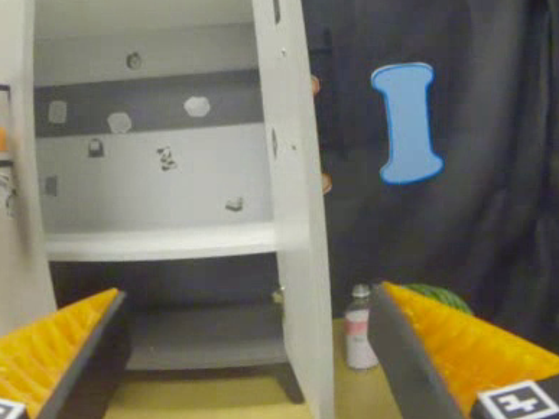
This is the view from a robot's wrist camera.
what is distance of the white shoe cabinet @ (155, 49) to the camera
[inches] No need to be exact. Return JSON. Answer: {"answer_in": 35}
